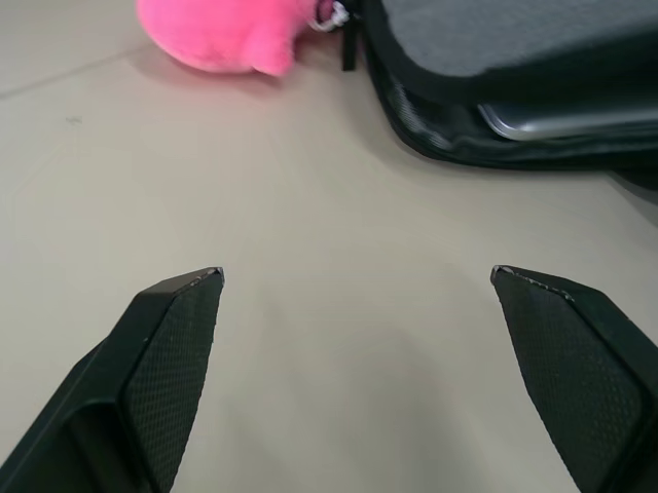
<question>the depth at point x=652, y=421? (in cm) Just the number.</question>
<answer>5.5</answer>
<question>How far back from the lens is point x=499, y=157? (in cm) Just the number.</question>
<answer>19.7</answer>
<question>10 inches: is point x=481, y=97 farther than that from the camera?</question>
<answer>Nope</answer>
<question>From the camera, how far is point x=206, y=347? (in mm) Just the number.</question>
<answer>90</answer>
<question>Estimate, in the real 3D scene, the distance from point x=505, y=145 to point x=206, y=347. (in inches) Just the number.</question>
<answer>6.7</answer>
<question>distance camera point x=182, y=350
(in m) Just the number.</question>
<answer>0.075</answer>
